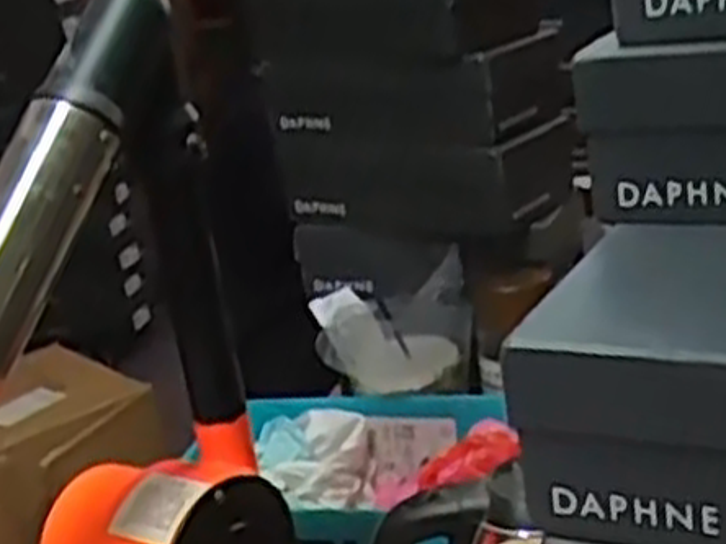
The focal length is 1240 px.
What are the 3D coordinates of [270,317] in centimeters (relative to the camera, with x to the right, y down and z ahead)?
(-12.6, 6.2, 168.7)

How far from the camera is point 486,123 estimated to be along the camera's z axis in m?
1.208

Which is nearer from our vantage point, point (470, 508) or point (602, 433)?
point (602, 433)

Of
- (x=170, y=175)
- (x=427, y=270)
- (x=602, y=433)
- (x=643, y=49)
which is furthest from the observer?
(x=427, y=270)

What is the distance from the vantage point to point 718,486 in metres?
0.491

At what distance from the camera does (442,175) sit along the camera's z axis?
1258 mm

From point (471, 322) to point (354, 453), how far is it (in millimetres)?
184

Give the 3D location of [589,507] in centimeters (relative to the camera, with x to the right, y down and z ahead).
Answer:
(9.7, 10.1, 52.7)

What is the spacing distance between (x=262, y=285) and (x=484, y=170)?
0.455 meters

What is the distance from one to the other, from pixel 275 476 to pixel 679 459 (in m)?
0.723

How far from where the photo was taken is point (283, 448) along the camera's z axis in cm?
120.5

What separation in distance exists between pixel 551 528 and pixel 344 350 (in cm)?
75.5

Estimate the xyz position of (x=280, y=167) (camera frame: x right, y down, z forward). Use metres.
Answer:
(-0.092, -0.116, 1.380)

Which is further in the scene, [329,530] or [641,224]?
[329,530]

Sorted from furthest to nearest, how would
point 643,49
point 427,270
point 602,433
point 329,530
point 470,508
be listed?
point 427,270, point 329,530, point 470,508, point 643,49, point 602,433

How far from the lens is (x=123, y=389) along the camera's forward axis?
1.859 meters

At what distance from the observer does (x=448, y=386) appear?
4.122 ft

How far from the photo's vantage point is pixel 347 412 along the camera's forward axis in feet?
4.097

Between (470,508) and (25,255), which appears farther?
(470,508)

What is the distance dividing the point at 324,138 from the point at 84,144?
683 mm

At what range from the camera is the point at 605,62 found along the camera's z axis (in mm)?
626

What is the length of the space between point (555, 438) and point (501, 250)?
760 millimetres

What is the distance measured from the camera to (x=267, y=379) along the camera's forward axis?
169.9 cm
